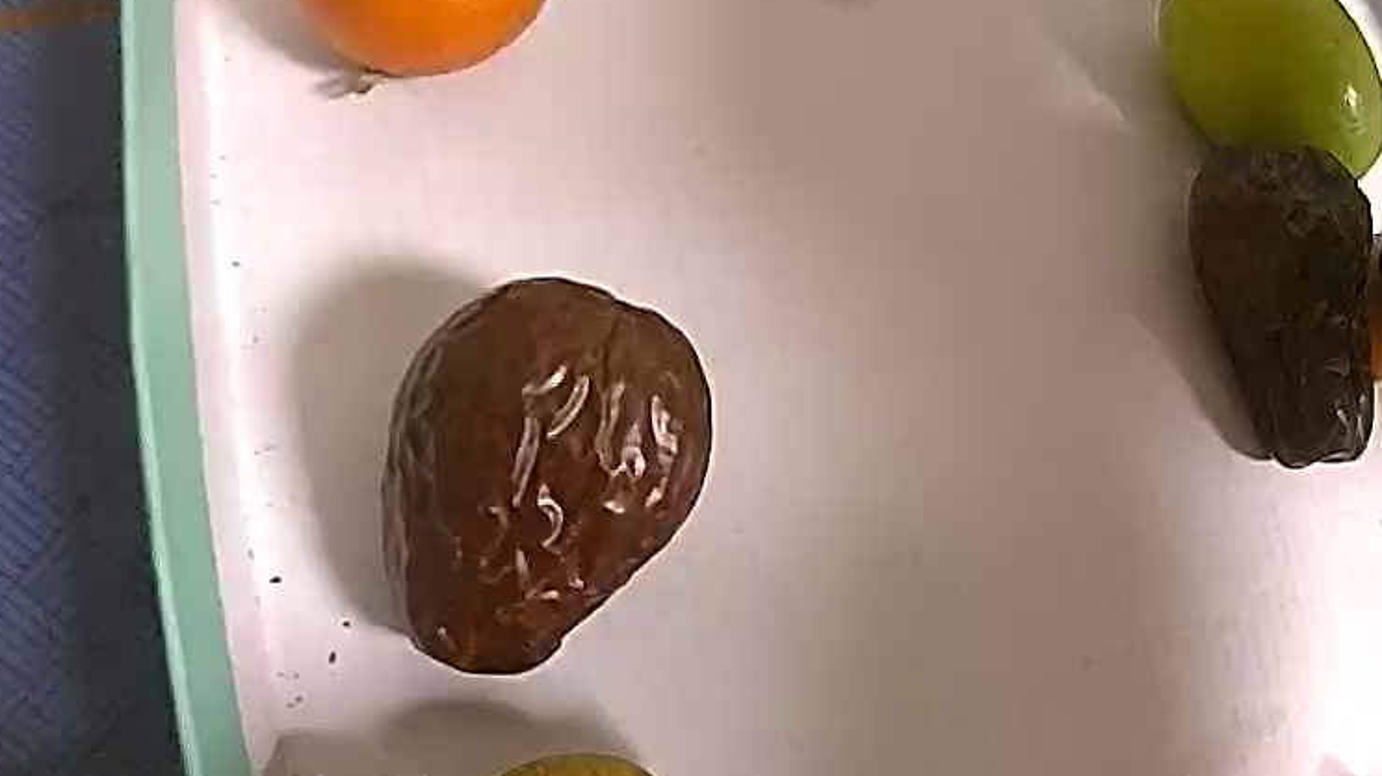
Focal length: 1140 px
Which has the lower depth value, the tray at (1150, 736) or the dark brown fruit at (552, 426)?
dark brown fruit
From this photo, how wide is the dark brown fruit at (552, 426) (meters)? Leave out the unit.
0.041
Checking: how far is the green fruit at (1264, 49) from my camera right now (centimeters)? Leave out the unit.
15.4
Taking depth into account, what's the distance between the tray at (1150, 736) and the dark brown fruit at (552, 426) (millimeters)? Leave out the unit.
104
